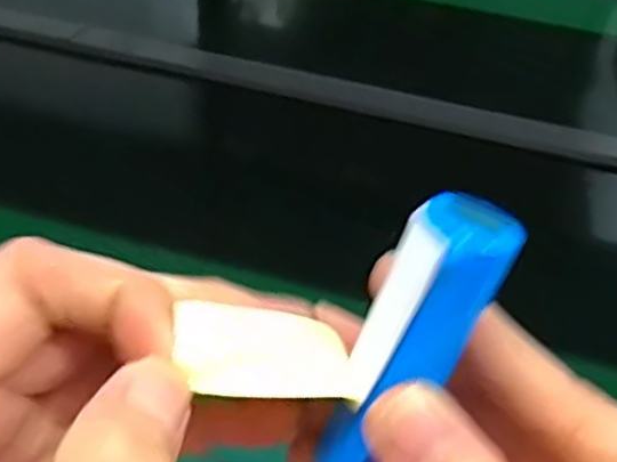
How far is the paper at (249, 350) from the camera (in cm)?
16.0
